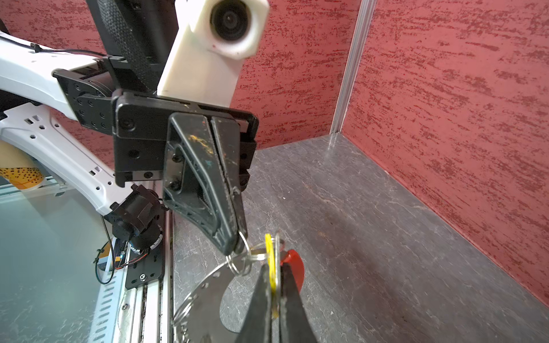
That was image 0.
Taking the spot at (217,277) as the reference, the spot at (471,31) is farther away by thirty-three centimetres.
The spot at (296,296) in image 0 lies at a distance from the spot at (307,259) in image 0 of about forty-two centimetres.
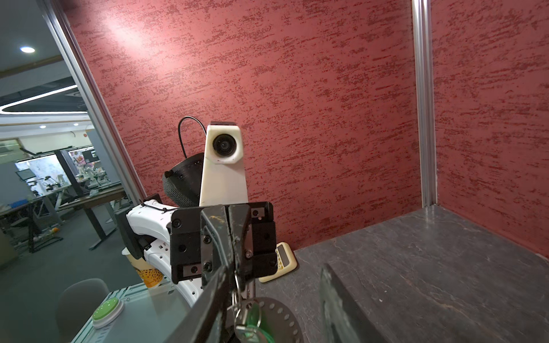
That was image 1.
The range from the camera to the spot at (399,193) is seventy-six centimetres.
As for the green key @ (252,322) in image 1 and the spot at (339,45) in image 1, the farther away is the spot at (339,45) in image 1.
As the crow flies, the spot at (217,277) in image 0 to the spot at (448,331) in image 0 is fifty-one centimetres.
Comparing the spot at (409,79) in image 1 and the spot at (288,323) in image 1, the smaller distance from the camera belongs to the spot at (288,323) in image 1.
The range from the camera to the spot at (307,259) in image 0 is forty-six centimetres.
